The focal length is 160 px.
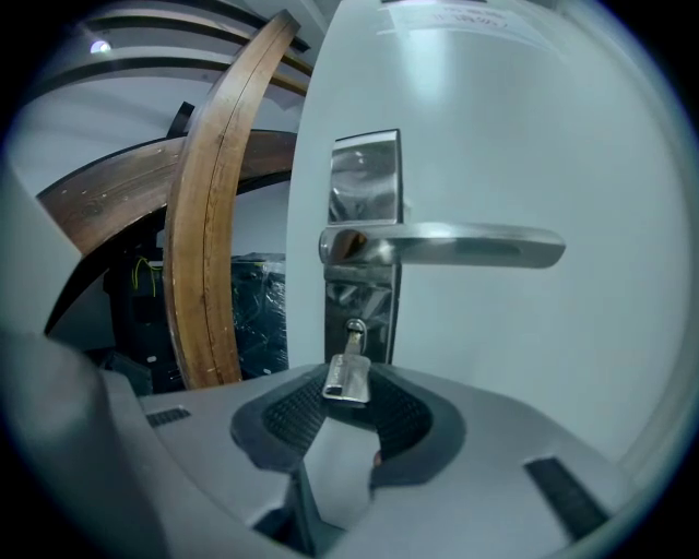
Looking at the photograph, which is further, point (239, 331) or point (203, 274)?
point (239, 331)

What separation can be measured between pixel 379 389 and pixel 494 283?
4.55 inches

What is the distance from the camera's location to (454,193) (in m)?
0.112

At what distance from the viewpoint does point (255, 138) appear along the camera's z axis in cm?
49.1

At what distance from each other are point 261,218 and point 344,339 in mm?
2492

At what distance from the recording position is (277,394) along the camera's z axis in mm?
62

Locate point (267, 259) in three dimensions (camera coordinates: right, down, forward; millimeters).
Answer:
(-421, -108, 774)

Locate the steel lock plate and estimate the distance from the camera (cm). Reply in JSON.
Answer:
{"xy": [366, 186], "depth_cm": 13.4}

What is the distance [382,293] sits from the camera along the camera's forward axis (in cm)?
13.4

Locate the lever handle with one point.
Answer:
(459, 246)

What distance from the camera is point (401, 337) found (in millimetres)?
137

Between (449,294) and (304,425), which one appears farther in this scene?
(449,294)

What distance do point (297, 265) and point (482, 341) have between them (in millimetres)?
190

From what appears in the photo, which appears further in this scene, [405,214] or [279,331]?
[279,331]

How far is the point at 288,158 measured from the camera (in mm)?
680

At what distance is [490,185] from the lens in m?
0.099

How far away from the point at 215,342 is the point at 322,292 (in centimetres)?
39.0

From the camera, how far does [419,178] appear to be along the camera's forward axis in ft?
0.396

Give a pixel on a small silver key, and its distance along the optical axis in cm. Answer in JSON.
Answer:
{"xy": [347, 371], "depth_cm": 9.9}

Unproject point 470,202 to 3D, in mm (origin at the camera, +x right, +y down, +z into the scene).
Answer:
(95, -63, 108)

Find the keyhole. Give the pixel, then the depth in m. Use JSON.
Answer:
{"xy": [355, 325], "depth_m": 0.145}
